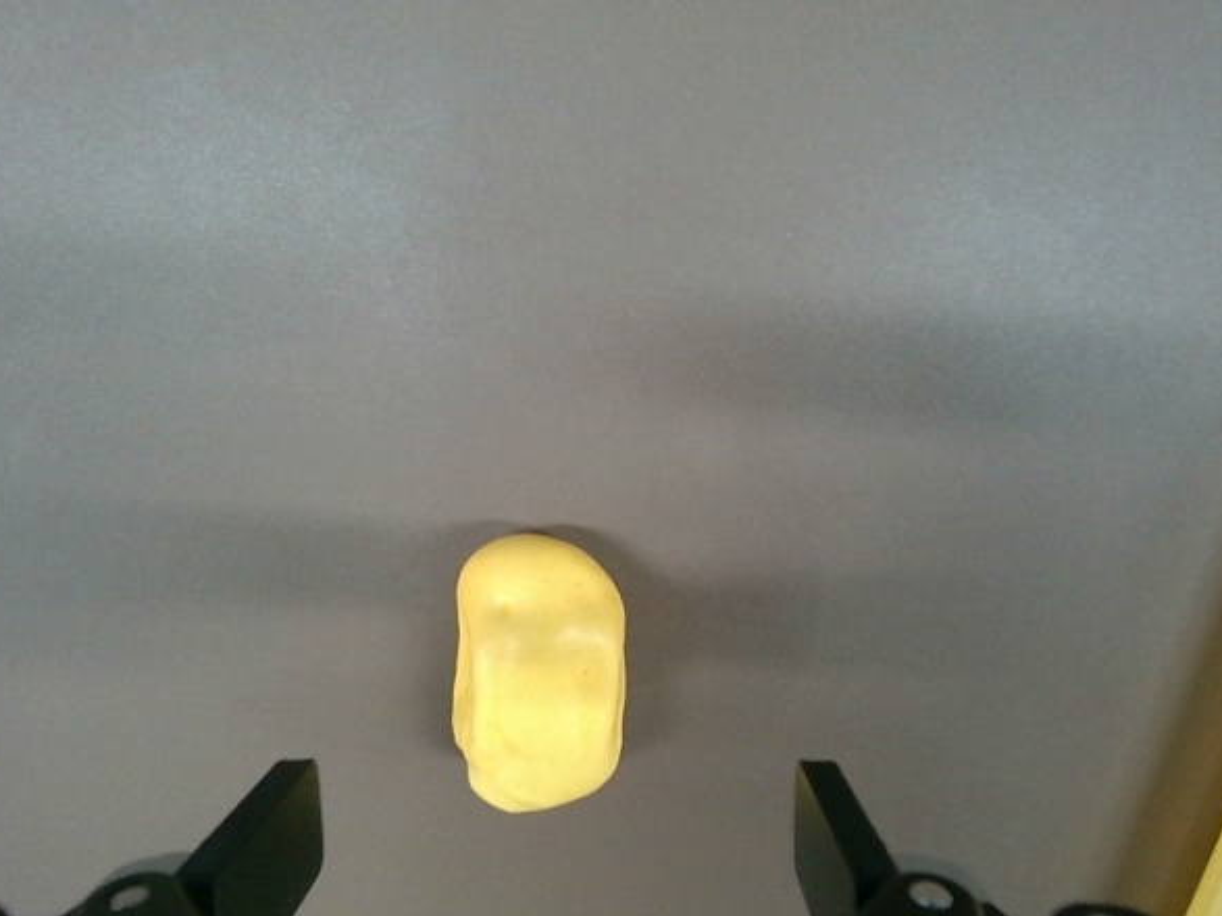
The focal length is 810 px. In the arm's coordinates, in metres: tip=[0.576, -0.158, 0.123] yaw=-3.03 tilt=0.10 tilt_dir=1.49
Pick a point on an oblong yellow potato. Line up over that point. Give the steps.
Oblong yellow potato: pixel (542, 665)
Where the gripper would land: (581, 663)
Gap right in the picture ≈ -0.012 m
Gap up in the picture ≈ 0.000 m
Picture right, in the arm's axes = (cos(yaw), sin(yaw)) = (cos(-3.03), sin(-3.03)) = (-0.994, -0.111)
Picture up, in the arm's axes = (-sin(yaw), cos(yaw)) = (0.111, -0.994)
Move = gap right × picture right + gap up × picture up = -0.012 × (-0.994, -0.111) + 0.000 × (0.111, -0.994) = (0.012, 0.001) m
Goal = tip + move = (0.576, -0.158) + (0.012, 0.001) = (0.588, -0.157) m
Distance to move = √(0.012² + 0.001²) = 0.012 m
Lined up before the move (within 0.02 m)? 0.012 < 0.02, so yes
